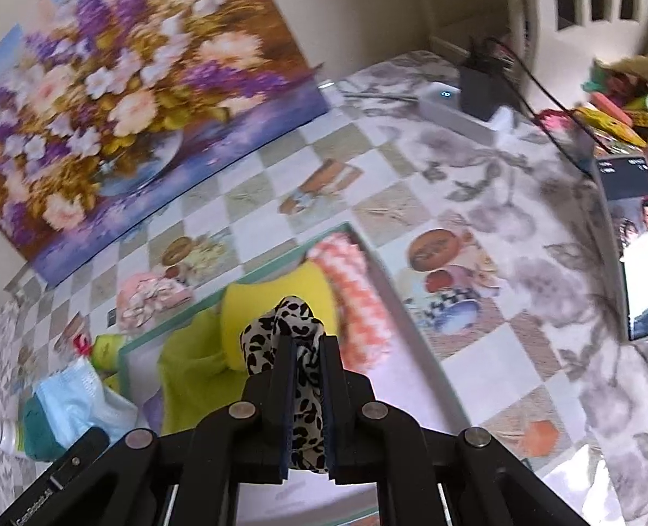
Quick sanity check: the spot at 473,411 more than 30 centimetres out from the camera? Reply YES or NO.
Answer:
NO
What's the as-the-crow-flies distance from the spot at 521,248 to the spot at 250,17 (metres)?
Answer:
around 0.418 metres
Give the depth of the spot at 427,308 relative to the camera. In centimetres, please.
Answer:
around 27.6 centimetres
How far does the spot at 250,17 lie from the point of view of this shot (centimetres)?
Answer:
around 34.1 centimetres
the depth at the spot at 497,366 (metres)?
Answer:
around 0.233 metres
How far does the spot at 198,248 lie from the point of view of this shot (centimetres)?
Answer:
around 39.5 centimetres
